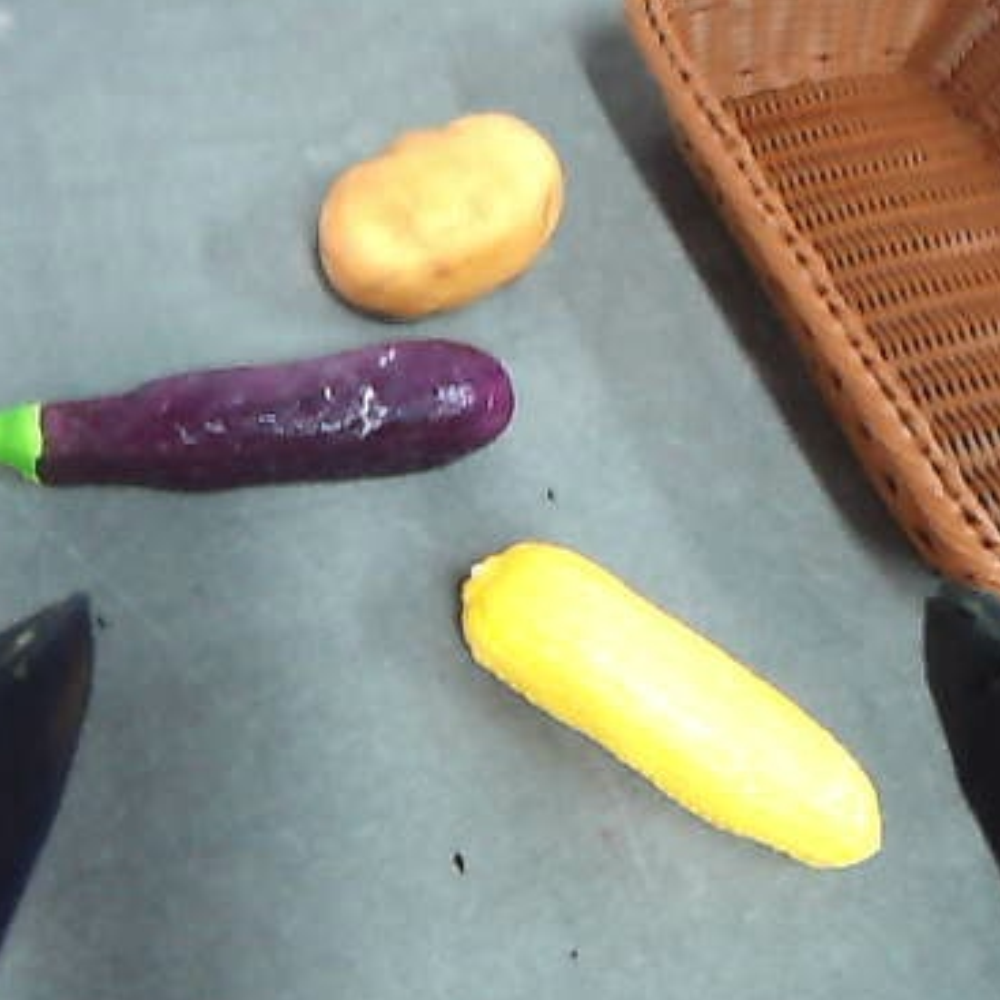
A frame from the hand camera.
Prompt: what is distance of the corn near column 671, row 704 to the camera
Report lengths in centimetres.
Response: Around 34.2 cm

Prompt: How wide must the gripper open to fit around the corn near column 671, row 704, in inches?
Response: Around 1.6 in

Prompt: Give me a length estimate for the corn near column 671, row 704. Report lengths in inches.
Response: Around 5.4 in

